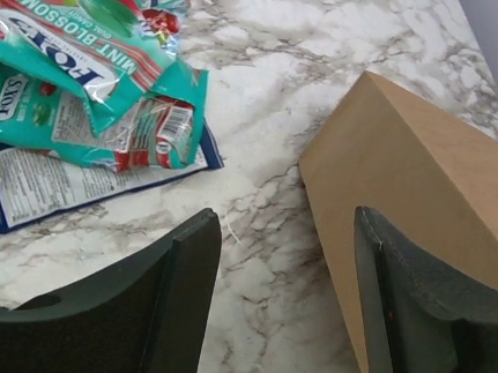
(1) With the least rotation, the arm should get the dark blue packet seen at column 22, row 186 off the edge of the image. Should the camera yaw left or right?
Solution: right
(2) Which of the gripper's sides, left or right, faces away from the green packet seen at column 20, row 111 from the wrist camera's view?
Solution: right
